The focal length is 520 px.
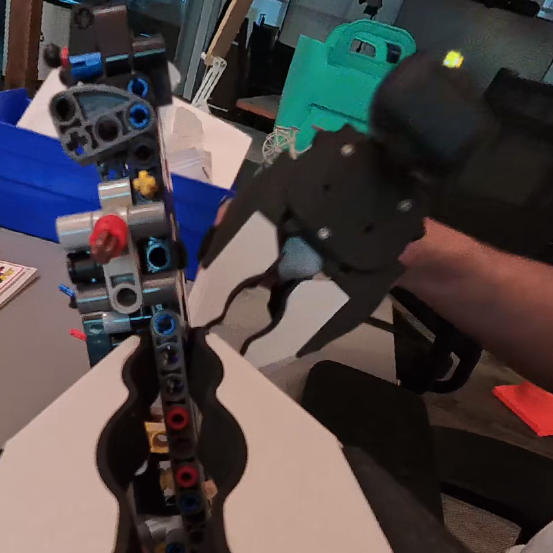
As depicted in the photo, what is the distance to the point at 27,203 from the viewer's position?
1.701ft

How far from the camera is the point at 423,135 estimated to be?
217 mm

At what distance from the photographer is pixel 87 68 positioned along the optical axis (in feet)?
0.42

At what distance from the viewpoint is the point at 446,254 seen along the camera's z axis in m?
0.39

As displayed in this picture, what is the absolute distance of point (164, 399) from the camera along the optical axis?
0.12 meters
